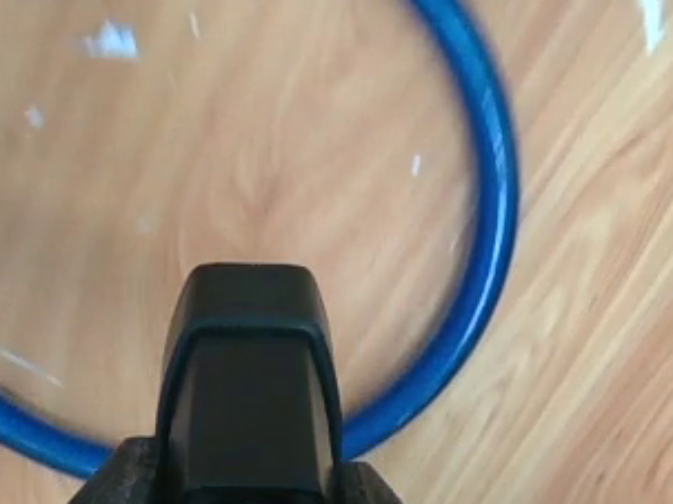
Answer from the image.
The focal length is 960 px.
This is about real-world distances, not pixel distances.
* **Euclidean distance point <360, 398> to point <183, 196>:** 81 mm
* **viewer distance to point <438, 101>:** 265 mm
* **distance from point <12, 267> to point <438, 101>:** 124 mm
